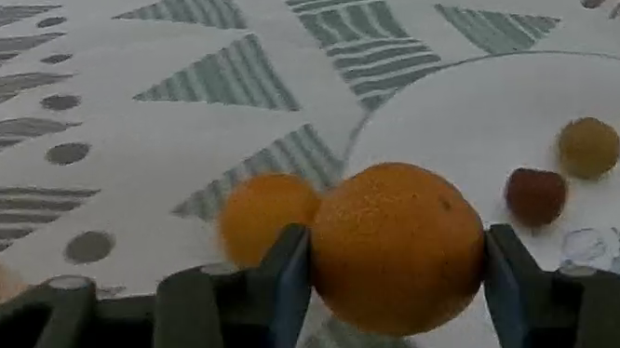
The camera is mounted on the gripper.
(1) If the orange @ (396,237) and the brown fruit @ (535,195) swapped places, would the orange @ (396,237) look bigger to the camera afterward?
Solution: no
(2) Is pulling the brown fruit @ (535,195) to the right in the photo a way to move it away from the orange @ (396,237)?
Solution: yes
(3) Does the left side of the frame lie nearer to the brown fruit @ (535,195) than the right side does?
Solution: no
